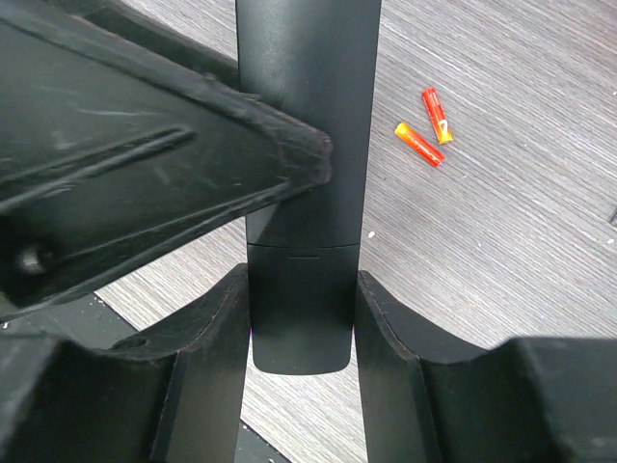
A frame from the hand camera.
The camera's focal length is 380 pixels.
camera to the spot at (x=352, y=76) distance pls roughly 4 inches
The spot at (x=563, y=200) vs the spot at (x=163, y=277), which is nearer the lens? the spot at (x=563, y=200)
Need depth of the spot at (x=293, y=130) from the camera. roughly 4 inches
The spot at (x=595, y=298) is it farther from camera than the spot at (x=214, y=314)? yes
